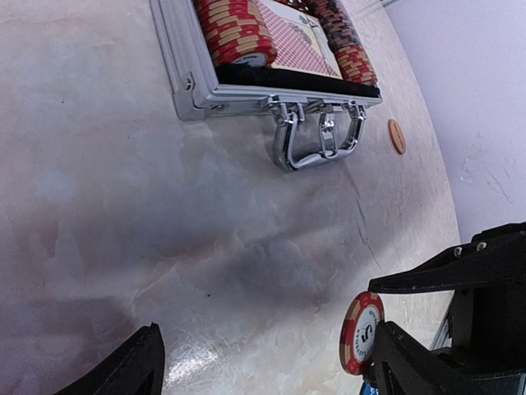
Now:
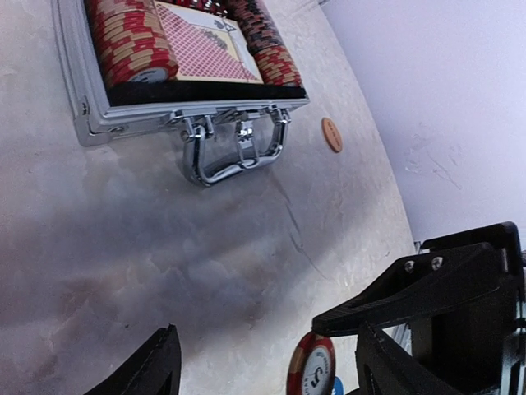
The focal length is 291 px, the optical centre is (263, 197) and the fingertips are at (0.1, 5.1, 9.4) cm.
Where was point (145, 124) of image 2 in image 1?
[243, 105]
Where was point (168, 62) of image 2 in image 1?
[270, 50]
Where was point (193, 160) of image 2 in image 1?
[284, 144]
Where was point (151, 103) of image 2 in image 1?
[253, 85]
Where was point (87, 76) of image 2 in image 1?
[195, 53]
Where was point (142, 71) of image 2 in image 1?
[246, 55]
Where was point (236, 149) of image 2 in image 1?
[318, 139]
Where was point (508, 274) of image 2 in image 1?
out of view
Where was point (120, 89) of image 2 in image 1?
[227, 69]
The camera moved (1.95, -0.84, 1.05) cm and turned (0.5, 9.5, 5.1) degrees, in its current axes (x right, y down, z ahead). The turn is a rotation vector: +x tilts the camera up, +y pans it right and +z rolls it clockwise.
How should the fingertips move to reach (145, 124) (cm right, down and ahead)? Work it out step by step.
Match in image 1: (243, 105)
Lens distortion: too large to triangulate
Estimated depth ≈ 13.3 cm
Right of the camera ≈ -5.9 cm
Down from the camera ≈ -3.6 cm
Offset = (right, down, depth) - fingertips = (-5.9, -3.6, 13.3) - (0.1, 5.1, 9.4) = (-6.0, -8.7, 3.9) cm
Would the fingertips close on that exact spot? no
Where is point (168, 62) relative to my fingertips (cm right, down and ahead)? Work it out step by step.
Match in image 1: (270, 50)
Lens distortion: too large to triangulate
Estimated depth ≈ 12.1 cm
Right of the camera ≈ -4.5 cm
Down from the camera ≈ -6.3 cm
Offset = (right, down, depth) - fingertips = (-4.5, -6.3, 12.1) - (0.1, 5.1, 9.4) = (-4.6, -11.4, 2.7) cm
Would the fingertips close on that exact spot? no
